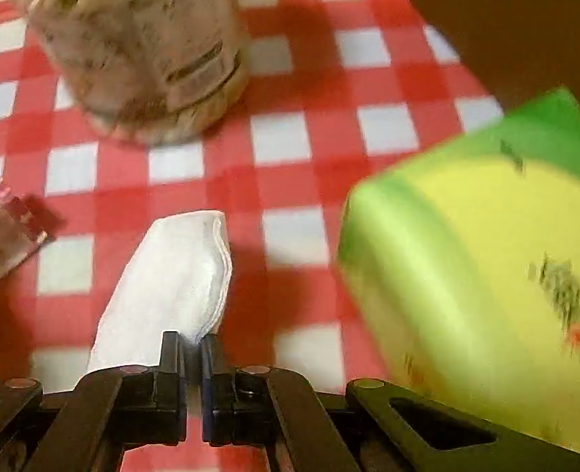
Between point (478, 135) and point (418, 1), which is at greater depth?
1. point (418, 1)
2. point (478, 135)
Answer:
1
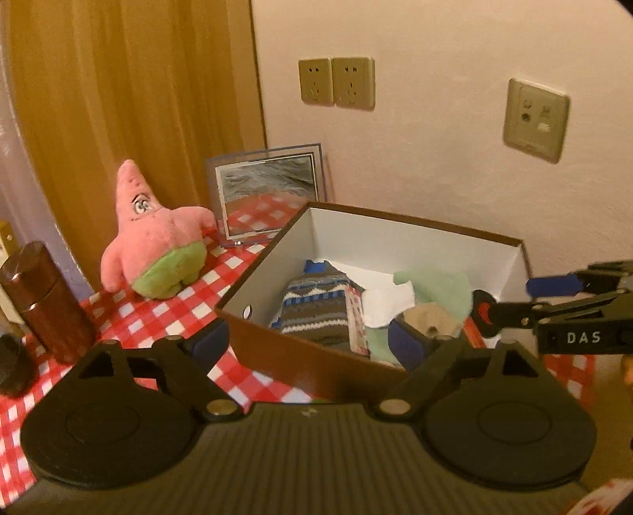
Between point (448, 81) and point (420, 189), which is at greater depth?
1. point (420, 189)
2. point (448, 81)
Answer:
1
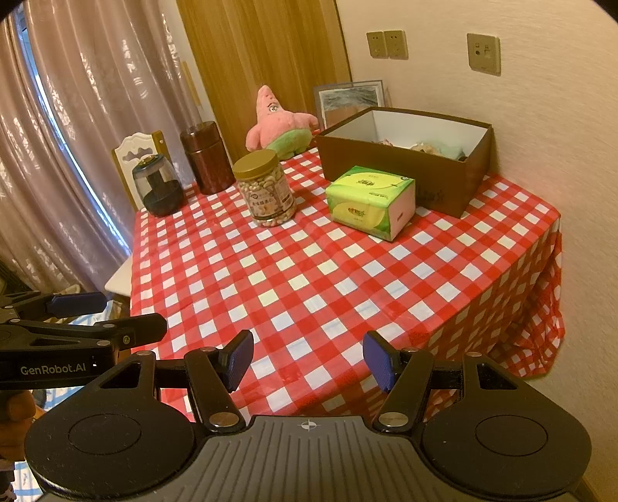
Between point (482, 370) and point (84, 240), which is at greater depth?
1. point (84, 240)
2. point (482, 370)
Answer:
1
